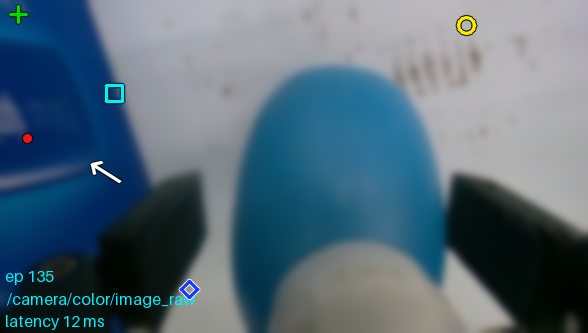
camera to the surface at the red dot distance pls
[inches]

That's 5.1 in.

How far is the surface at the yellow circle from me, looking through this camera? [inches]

Depth: 8.3 in.

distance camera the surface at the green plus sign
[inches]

I'd estimate 5.5 in.

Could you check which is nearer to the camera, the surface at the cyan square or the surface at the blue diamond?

It's the surface at the cyan square.

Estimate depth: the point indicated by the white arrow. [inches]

I'd say 6.6 in.

